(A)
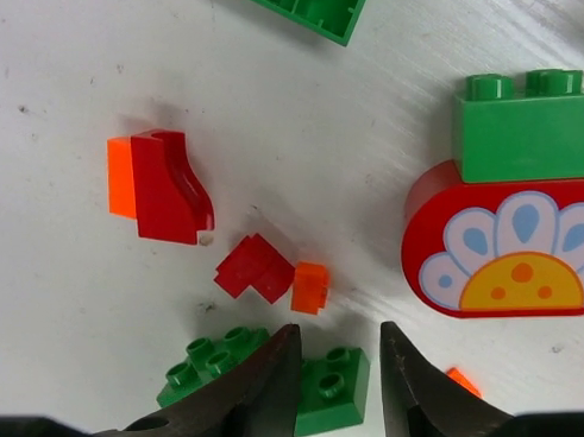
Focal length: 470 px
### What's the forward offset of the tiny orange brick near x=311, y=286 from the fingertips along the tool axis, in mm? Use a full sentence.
For the fingertips to be even with the tiny orange brick near x=311, y=286, the arm must advance 17 mm.

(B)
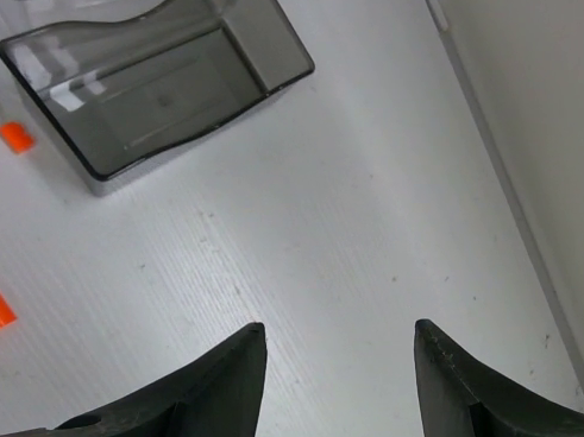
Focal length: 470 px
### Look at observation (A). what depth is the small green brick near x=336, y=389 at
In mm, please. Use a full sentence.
From the lens, the small green brick near x=336, y=389 is about 152 mm away.

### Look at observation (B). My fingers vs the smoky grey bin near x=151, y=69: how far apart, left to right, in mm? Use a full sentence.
The left/right displacement of the smoky grey bin near x=151, y=69 relative to the tool tip is 136 mm to the left.

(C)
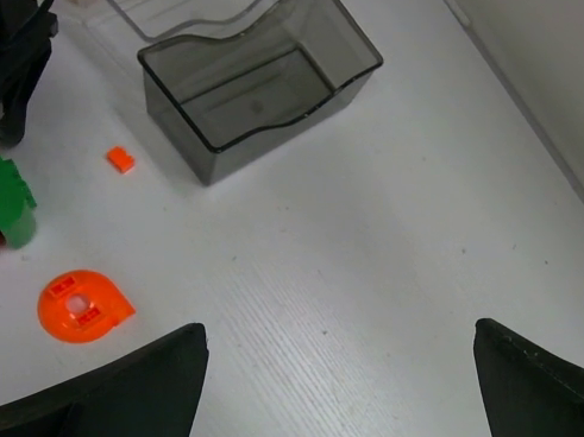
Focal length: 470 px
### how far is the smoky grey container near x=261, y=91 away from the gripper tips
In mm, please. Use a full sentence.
The smoky grey container near x=261, y=91 is located 300 mm from the end effector's fingertips.

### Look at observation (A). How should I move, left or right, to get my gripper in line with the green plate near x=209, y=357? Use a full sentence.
The lateral correction needed for the green plate near x=209, y=357 is to the left.

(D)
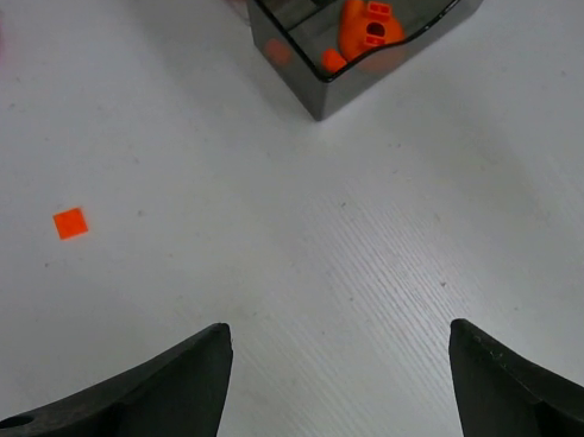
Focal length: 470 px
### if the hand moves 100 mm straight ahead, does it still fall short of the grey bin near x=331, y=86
yes

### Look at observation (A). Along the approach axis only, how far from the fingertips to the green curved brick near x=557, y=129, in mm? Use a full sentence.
Ignoring sideways offset, the green curved brick near x=557, y=129 is ahead of the fingertips along the tool axis by 13 mm.

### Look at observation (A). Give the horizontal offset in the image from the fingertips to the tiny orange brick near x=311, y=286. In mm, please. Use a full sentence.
In the left-right direction, the tiny orange brick near x=311, y=286 is displaced from the claw by 10 mm to the left.

